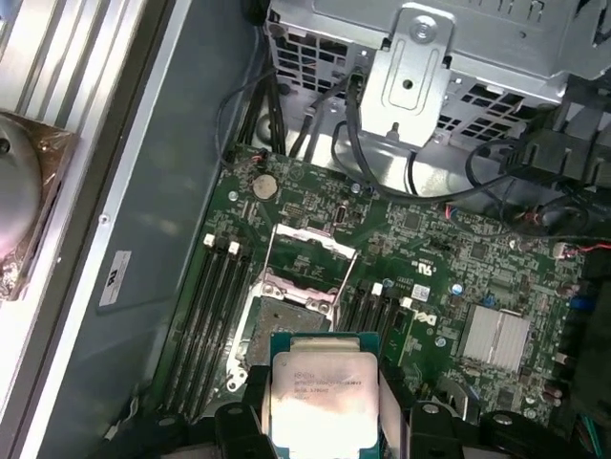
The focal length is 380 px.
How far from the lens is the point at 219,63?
0.815 feet

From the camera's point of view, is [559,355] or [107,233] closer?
[107,233]

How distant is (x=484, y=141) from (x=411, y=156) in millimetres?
64

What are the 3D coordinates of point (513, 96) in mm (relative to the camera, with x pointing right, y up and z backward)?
(135, 88, -241)

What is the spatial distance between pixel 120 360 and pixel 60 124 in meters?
0.236

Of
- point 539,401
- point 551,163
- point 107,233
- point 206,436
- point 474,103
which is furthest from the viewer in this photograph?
point 539,401

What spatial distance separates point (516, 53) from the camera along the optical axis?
23.3 centimetres

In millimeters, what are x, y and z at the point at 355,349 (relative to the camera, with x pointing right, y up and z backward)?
(22, -48, -156)

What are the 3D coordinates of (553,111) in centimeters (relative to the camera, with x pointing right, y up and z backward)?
(15.9, 7.8, -23.8)

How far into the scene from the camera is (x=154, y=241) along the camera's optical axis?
23.4 centimetres

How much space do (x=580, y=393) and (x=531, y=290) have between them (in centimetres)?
7.8

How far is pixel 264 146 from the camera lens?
332 millimetres

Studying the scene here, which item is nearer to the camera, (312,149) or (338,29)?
(338,29)

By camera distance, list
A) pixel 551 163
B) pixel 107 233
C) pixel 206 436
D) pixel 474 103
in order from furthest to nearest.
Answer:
pixel 474 103
pixel 551 163
pixel 107 233
pixel 206 436

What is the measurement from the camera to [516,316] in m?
0.296

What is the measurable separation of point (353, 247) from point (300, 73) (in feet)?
0.476

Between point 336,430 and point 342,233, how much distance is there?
7.13 inches

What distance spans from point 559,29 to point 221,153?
24.5 centimetres

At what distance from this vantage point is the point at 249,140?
329 mm

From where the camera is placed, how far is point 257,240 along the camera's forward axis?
1.018 feet

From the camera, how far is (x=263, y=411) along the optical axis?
0.118 metres

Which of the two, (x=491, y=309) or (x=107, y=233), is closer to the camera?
(x=107, y=233)

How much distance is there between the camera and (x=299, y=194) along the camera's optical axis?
1.024 feet
